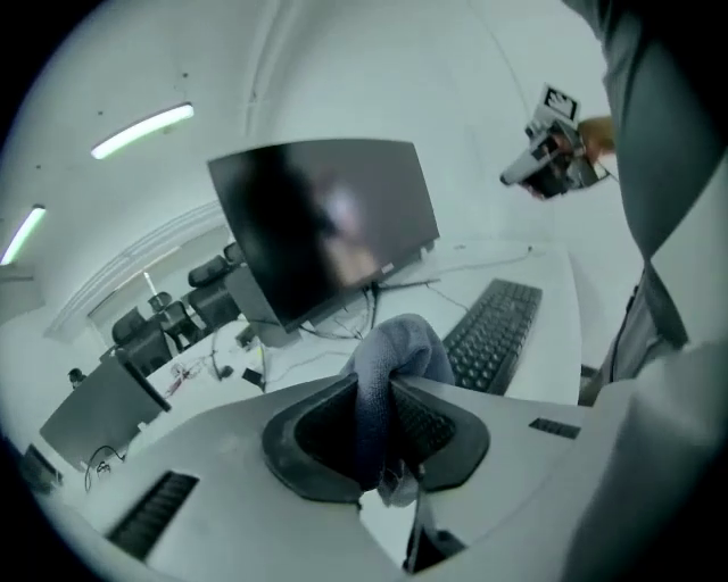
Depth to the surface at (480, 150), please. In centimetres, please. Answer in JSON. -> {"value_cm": 59.2}
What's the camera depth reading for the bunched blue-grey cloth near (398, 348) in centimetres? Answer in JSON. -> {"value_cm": 10.1}
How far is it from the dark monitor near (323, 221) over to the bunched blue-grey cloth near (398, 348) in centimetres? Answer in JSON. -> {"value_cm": 32.7}
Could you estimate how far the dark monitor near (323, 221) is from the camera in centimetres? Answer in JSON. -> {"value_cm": 34.8}
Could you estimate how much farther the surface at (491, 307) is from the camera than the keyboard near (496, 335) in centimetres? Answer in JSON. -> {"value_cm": 6.7}
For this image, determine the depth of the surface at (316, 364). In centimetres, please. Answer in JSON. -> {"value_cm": 38.8}
